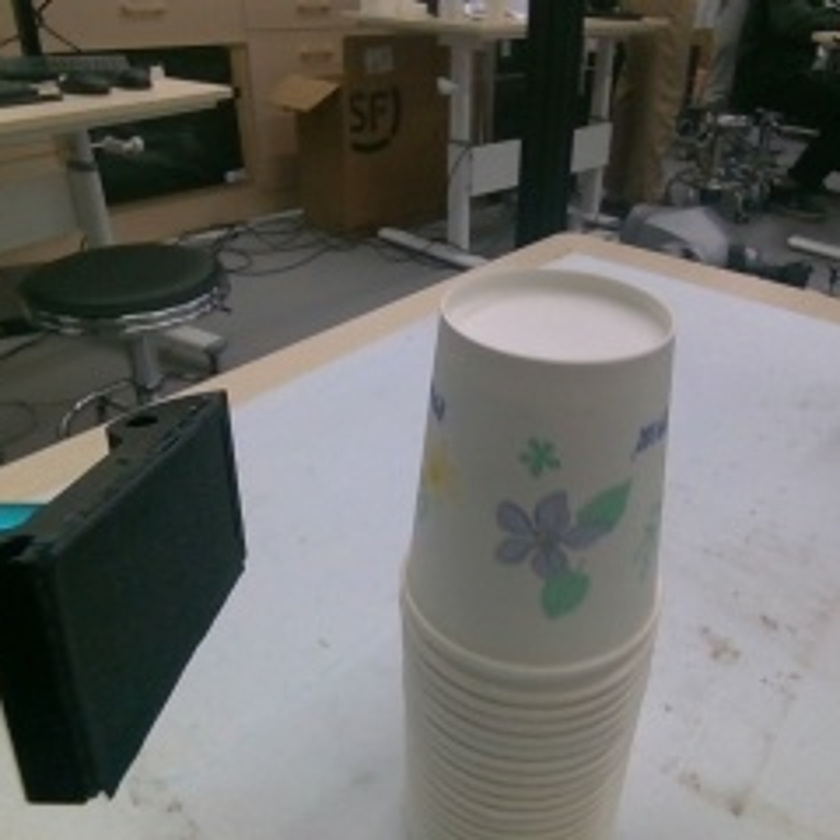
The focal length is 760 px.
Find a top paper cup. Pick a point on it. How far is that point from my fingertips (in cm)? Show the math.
Where the fingertips would meet: at (558, 470), depth ≈ 11.4 cm
Top paper cup: at (533, 558), depth ≈ 16.9 cm
Forward = object depth − fingertip depth = 16.9 − 11.4 = 5.5 cm
Right of the fingertips ≈ -0.1 cm
Down from the fingertips ≈ 2.3 cm
Distance = √(forward² + right² + down²) = √(5.5² + (-0.1)² + 2.3²) = 6.0 cm
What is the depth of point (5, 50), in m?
2.00
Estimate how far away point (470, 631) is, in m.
0.18
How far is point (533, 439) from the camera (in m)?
0.16
